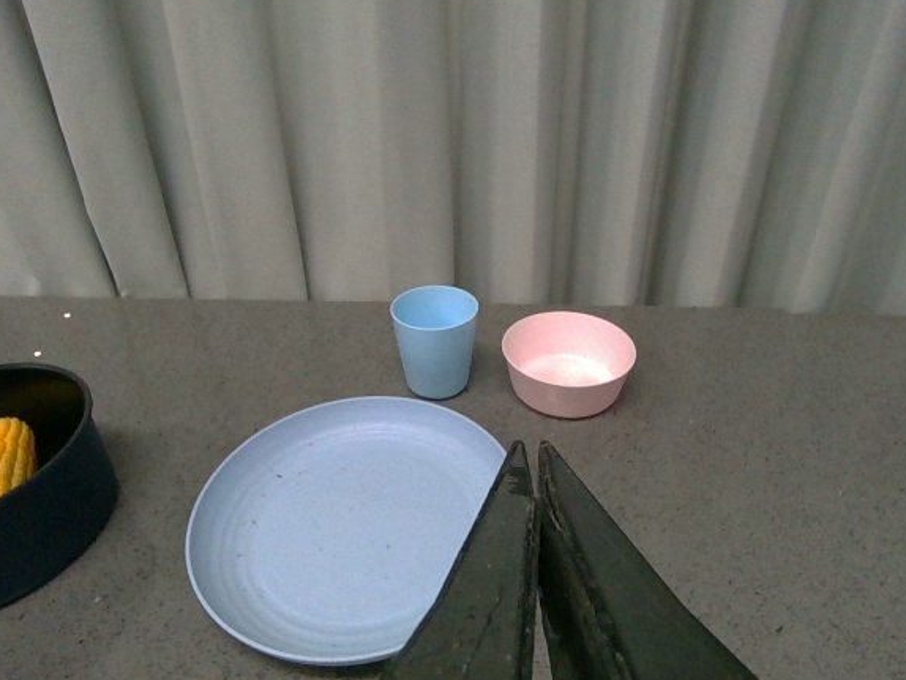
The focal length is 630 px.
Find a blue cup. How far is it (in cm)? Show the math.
Location: (433, 316)
Opposite edges: (398, 342), (474, 342)
Span in pixels = 474 - 398 = 76 px
Actual span ≈ 6.6 cm
Distance from the camera = focal length × actual span / span in pixels = 630 × 6.6 / 76 = 54.7 cm
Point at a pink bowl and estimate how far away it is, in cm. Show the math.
Location: (569, 358)
Opposite edges: (509, 364), (632, 364)
Span in pixels = 632 - 509 = 123 px
Actual span ≈ 11.2 cm
Distance from the camera = focal length × actual span / span in pixels = 630 × 11.2 / 123 = 57.4 cm
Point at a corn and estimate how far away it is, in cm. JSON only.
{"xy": [0, 461], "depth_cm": 44.2}
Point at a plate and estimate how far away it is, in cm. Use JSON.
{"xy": [327, 532], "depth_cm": 43.5}
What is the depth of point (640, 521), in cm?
44.7
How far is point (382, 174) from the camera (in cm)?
64.9
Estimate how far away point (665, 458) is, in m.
0.504
